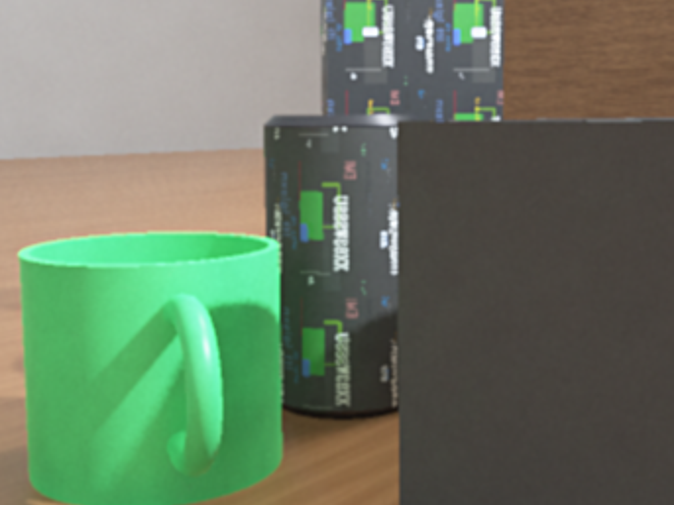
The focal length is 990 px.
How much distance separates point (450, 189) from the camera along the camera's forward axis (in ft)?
0.88

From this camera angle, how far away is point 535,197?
248 mm

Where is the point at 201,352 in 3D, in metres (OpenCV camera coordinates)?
(-0.038, 0.028, 0.277)

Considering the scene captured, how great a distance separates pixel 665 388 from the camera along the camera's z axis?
0.743 feet

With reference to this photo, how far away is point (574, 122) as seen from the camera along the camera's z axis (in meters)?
0.24

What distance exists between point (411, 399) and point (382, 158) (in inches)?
4.94

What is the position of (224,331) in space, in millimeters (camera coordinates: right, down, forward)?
(-35, 25, 316)

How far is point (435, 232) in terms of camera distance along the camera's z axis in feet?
0.90

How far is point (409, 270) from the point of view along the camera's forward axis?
28.3cm

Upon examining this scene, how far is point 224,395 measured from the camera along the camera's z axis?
319 mm

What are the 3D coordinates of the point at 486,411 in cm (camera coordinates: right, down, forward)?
(4.0, 4.3, 26.7)

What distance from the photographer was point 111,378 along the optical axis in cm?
30.8

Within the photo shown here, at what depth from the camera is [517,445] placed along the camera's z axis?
10.25 inches
